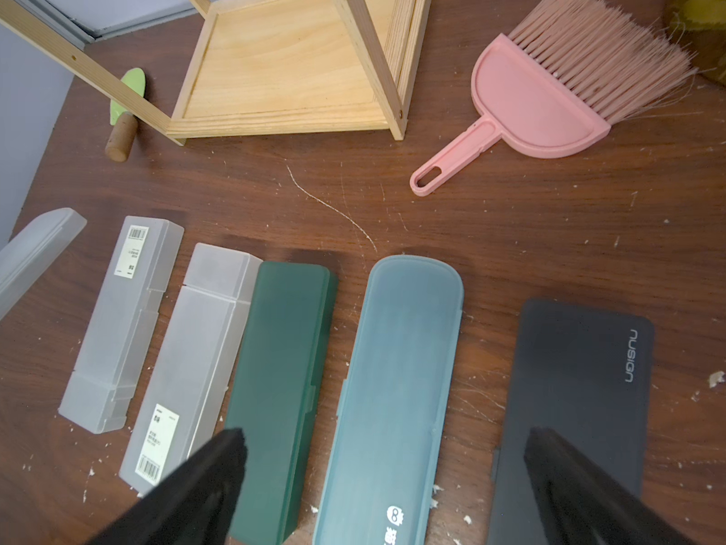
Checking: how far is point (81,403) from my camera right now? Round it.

roughly 33 cm

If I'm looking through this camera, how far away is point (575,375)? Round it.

roughly 18 cm

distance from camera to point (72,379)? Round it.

roughly 35 cm

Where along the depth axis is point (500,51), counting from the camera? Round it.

roughly 26 cm

